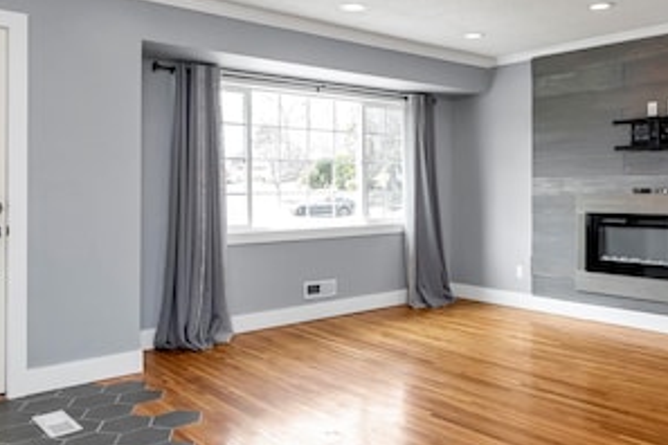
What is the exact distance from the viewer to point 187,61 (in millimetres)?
5183

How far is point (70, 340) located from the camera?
429 centimetres

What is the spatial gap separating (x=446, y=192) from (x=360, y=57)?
7.10 ft

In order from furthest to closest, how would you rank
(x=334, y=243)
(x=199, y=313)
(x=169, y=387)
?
1. (x=334, y=243)
2. (x=199, y=313)
3. (x=169, y=387)

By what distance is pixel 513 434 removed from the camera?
3290 millimetres

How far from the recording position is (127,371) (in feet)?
14.7

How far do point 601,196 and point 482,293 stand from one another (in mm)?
1786

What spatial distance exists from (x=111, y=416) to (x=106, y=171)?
4.94 ft

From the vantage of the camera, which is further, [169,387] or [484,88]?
[484,88]

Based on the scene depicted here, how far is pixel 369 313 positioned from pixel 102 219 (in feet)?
9.43

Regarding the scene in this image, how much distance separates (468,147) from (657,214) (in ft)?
7.29

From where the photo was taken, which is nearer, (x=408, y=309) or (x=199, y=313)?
(x=199, y=313)

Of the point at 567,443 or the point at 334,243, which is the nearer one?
the point at 567,443

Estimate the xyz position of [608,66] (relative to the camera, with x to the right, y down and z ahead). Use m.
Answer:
(2.42, -1.37, 5.47)

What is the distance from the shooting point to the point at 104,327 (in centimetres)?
441

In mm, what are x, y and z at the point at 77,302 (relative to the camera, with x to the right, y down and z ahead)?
(-1537, 469, 4293)

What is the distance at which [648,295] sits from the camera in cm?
534

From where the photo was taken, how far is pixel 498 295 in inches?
264

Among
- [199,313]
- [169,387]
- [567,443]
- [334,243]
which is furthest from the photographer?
[334,243]

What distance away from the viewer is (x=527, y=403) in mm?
3739

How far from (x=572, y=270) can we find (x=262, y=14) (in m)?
3.53

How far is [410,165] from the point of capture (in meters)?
6.66

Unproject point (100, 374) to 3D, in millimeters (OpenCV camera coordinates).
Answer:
(-1422, 924, 4382)
